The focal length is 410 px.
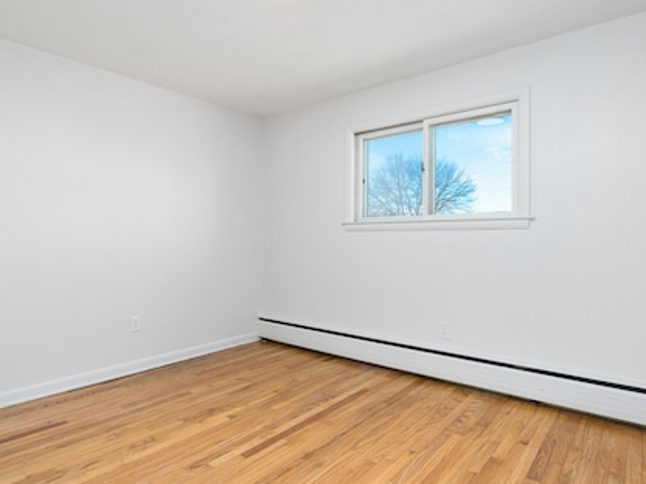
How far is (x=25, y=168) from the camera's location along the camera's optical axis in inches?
111

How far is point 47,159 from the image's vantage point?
2914 millimetres

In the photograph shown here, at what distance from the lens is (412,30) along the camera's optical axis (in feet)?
8.56

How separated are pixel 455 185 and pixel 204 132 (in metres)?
2.42

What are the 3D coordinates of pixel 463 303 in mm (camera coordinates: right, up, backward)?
(1056, -456, -3150)

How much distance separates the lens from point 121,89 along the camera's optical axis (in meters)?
3.31

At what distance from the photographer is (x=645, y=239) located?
7.96 feet

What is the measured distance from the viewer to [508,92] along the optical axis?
2891mm

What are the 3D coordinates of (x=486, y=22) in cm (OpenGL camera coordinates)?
(101, 137, -251)

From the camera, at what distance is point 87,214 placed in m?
3.14

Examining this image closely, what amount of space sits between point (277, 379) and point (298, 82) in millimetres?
2491

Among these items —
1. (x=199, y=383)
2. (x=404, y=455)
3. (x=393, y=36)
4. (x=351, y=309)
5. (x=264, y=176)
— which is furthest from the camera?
(x=264, y=176)

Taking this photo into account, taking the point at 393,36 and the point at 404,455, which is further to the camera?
the point at 393,36

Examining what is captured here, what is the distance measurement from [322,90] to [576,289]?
2.59 meters

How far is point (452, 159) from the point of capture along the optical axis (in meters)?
3.31

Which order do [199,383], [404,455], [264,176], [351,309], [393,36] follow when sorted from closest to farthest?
[404,455]
[393,36]
[199,383]
[351,309]
[264,176]

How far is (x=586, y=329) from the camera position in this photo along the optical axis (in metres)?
2.63

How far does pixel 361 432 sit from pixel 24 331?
2359 mm

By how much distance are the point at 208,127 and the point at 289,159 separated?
0.88 meters

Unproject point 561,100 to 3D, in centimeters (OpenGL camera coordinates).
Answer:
(156, 94, -269)

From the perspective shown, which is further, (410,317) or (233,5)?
(410,317)

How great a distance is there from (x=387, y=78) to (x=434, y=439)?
107 inches

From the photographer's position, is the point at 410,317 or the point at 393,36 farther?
the point at 410,317
